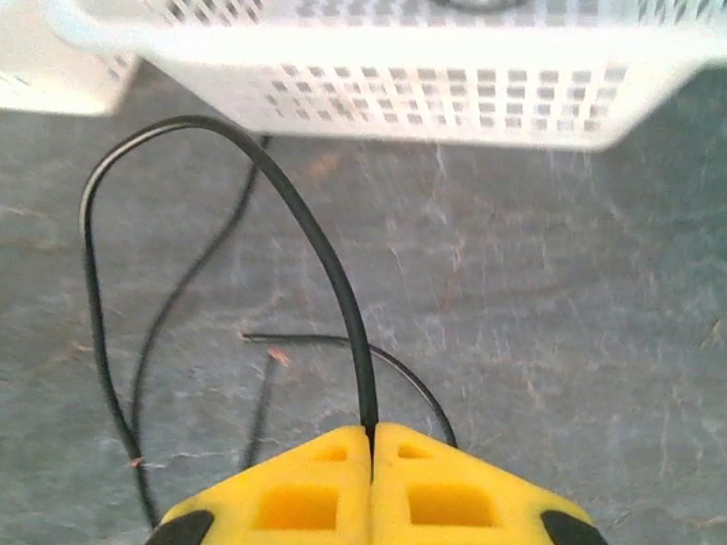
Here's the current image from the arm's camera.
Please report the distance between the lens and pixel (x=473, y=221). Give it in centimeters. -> Its depth is about 24.6 centimetres.
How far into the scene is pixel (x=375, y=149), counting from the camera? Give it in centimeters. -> Looks like 27.2 centimetres.
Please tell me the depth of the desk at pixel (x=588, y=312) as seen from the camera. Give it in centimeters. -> I'd say 22.0 centimetres.
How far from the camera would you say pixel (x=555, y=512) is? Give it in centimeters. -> 6.4 centimetres or so.
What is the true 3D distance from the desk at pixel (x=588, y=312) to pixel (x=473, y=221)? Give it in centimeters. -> roughly 6.4 centimetres
